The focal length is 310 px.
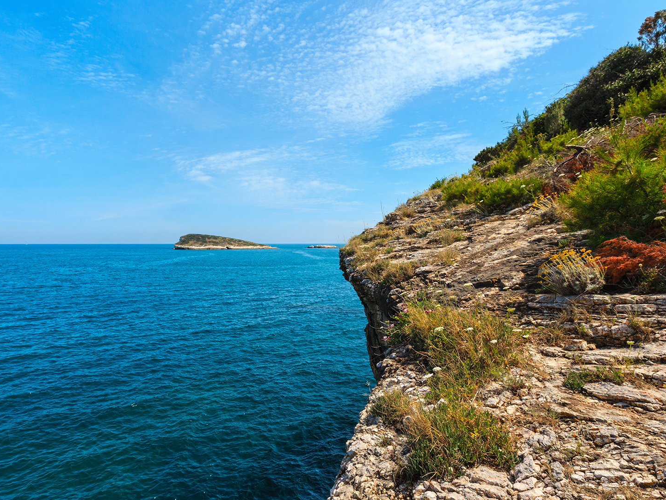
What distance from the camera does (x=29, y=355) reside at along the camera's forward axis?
18.0 meters

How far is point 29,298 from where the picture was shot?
1325 inches

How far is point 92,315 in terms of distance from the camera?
27.8m

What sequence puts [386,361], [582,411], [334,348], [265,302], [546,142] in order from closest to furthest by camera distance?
1. [582,411]
2. [386,361]
3. [546,142]
4. [334,348]
5. [265,302]

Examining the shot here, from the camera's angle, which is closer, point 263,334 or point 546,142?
point 546,142

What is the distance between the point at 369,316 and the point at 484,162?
1569 centimetres

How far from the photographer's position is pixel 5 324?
77.9ft

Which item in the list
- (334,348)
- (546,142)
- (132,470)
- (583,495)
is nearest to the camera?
(583,495)

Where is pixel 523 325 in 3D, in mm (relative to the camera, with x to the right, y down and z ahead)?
(3433, 1396, 6182)

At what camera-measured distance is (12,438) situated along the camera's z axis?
35.4ft

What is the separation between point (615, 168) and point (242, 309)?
3109 centimetres

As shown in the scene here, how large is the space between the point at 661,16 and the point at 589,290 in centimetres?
1913

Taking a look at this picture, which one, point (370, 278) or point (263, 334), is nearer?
point (370, 278)

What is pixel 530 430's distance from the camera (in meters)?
3.97

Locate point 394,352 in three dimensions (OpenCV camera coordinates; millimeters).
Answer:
(1223, 2168, 6753)

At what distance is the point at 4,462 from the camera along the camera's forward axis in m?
9.73

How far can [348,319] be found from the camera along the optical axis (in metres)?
29.9

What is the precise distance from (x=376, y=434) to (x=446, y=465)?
1125 millimetres

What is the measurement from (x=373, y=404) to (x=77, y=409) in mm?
15404

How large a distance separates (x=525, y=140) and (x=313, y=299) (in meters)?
27.1

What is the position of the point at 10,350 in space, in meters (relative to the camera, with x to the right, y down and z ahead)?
(-22.09, 6.88, 18.66)

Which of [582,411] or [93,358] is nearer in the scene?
[582,411]

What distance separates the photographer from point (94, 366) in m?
17.1
